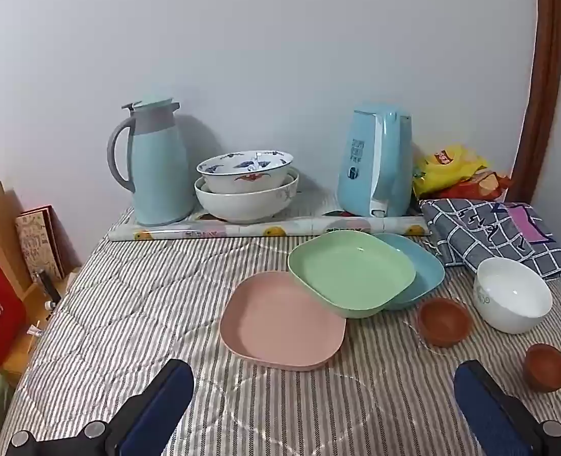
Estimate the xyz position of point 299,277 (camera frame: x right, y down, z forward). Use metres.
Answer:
(0.021, 0.056, 0.352)

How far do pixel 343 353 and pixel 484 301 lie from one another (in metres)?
0.19

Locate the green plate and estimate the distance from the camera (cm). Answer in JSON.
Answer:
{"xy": [351, 272], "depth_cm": 40.0}

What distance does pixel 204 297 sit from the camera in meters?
0.42

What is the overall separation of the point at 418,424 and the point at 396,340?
4.54 inches

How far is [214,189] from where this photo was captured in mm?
547

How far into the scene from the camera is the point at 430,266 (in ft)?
1.39

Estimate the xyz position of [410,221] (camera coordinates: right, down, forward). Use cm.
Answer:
(22.9, -1.6, 52.2)

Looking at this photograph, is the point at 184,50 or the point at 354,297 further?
the point at 184,50

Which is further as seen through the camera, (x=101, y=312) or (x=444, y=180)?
(x=444, y=180)

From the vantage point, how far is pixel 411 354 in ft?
1.05

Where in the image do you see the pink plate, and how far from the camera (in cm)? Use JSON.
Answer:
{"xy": [279, 322], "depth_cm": 37.2}

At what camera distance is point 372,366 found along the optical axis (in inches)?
12.25

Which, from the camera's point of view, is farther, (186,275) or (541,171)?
(541,171)

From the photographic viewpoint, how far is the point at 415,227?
1.696 ft

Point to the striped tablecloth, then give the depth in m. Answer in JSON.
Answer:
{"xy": [279, 454], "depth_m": 0.233}

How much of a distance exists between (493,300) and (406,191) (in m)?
0.30

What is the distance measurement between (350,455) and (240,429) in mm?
109

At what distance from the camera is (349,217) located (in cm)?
55.0

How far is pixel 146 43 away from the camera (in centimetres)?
55.1
